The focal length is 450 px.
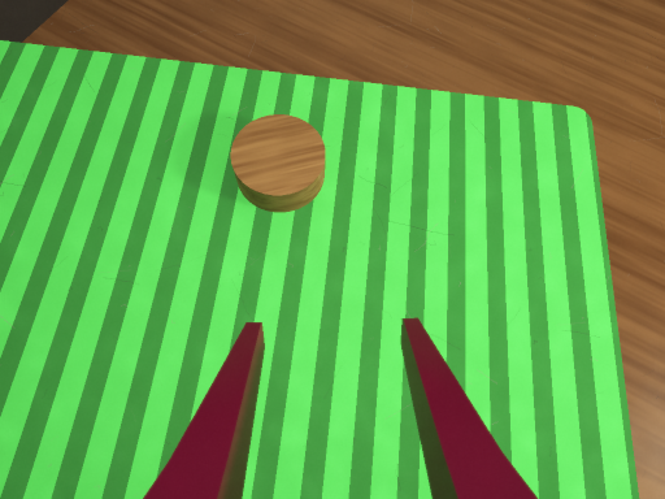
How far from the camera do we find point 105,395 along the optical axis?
0.737 ft

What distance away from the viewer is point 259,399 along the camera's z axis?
0.23 meters

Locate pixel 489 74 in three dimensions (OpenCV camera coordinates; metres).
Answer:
(0.108, -0.120, 0.310)

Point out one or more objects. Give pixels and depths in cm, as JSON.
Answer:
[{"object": "cylinder", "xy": [278, 163], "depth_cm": 25.2}]

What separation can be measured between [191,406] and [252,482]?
0.05m

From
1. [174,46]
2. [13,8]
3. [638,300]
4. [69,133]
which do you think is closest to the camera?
[638,300]

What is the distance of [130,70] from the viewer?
297 mm

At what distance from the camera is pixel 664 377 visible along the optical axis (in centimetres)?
24.0

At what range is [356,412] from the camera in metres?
0.23

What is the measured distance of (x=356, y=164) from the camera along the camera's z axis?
279mm

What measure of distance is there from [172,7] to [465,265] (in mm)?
270

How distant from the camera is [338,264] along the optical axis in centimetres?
25.5

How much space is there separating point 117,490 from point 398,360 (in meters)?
0.15

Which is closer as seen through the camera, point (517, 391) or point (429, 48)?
point (517, 391)

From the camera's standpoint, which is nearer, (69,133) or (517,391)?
(517,391)

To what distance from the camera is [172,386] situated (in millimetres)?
227

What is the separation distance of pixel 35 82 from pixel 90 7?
0.233ft

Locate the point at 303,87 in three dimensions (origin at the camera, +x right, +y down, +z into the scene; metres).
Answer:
(-0.019, -0.107, 0.298)
